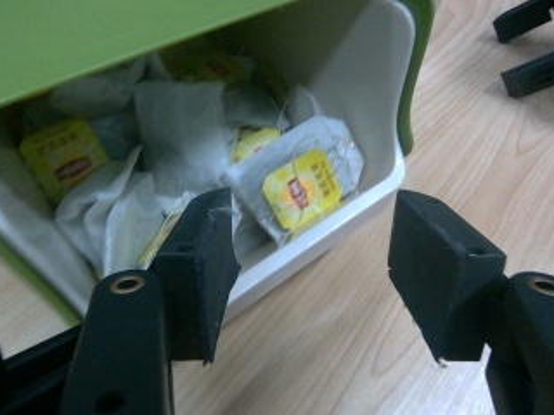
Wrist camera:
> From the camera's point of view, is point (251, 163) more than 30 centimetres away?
no
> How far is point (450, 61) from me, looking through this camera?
Around 31.9 centimetres.
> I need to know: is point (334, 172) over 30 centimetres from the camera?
no
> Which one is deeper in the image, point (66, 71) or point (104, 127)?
Point (104, 127).
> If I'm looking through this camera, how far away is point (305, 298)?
Approximately 19.1 centimetres.
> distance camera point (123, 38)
9.5 centimetres or so.
